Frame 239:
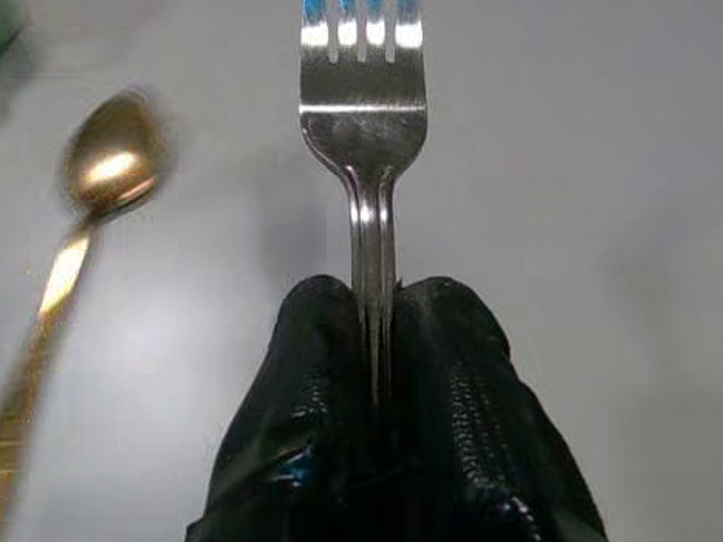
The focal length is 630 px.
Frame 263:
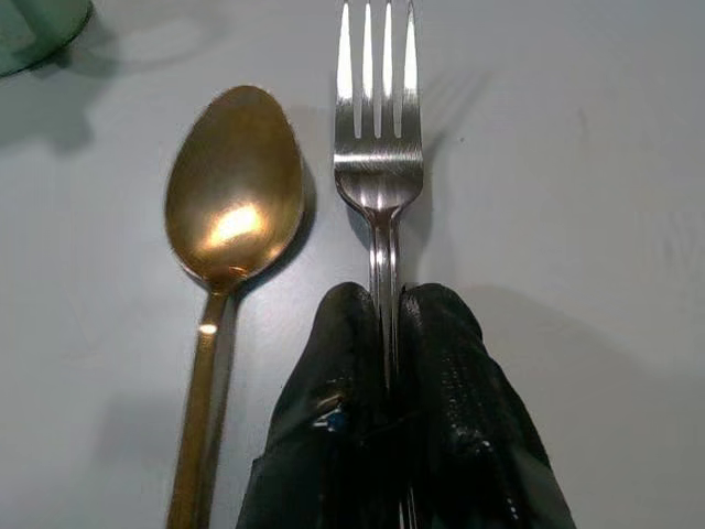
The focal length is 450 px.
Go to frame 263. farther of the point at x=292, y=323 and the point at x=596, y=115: The point at x=596, y=115
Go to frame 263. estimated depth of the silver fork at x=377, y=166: 12 cm
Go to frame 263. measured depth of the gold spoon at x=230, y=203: 12 cm
